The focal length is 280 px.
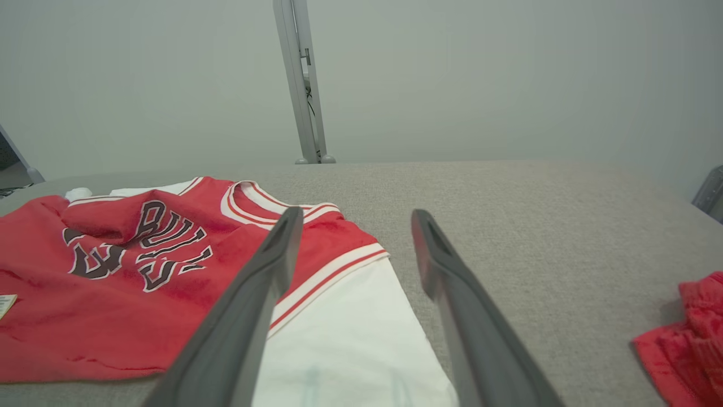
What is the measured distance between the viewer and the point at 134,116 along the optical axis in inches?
28.62

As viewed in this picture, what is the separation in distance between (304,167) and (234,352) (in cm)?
39.0

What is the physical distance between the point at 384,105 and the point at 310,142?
0.696 feet

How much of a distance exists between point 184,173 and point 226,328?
48.5 centimetres

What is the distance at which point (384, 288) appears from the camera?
21.0cm

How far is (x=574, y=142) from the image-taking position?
65.6cm

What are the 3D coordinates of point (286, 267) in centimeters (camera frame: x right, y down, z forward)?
(-2.2, 2.0, 8.4)

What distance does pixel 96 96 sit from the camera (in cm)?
70.6

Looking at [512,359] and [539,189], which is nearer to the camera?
[512,359]

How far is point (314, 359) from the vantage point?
0.562 feet

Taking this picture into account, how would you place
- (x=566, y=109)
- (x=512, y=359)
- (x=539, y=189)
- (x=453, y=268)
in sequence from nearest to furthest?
1. (x=512, y=359)
2. (x=453, y=268)
3. (x=539, y=189)
4. (x=566, y=109)

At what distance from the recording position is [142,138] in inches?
29.88

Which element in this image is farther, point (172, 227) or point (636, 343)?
point (172, 227)

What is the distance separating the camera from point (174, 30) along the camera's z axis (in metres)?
0.610

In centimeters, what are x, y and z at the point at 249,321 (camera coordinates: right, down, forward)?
(-2.6, 2.9, 6.5)

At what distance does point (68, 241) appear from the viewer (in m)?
0.252

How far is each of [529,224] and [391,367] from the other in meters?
0.195

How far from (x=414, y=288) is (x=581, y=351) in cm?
11.1

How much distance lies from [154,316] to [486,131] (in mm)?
706

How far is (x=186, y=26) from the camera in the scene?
603 mm

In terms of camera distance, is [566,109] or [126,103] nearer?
[566,109]

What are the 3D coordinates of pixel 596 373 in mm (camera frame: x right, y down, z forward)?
(140, 103, 156)

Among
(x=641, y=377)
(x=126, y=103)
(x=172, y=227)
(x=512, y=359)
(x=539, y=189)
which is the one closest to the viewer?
(x=512, y=359)
